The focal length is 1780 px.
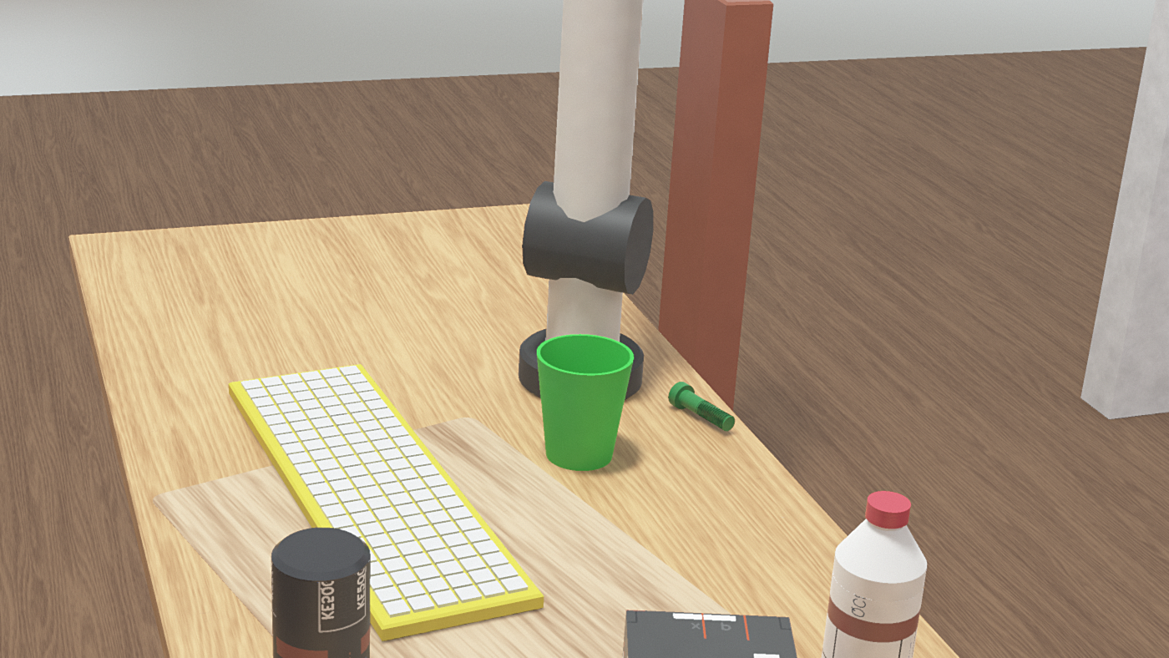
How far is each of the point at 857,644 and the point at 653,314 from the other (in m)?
2.953

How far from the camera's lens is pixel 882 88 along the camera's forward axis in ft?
19.960

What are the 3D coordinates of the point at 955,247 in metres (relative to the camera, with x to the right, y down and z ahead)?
(0.984, -0.216, 4.708)

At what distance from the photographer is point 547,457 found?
158.1cm

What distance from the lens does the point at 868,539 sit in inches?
48.45

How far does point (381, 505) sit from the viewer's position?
1.454 meters

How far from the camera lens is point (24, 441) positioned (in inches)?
135.79

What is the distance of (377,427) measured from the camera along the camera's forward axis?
158.1 centimetres

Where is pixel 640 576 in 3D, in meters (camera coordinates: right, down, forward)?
(0.045, 0.196, 1.409)

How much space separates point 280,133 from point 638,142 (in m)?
1.073

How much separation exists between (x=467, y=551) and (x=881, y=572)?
34.4 cm

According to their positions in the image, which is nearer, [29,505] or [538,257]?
[538,257]

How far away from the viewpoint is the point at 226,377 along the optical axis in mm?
1694

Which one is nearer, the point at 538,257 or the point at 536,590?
the point at 536,590

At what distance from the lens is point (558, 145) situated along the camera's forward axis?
1.623 m

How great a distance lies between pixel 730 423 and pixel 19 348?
2.574 meters

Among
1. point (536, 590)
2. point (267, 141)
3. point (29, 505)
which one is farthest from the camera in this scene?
point (267, 141)
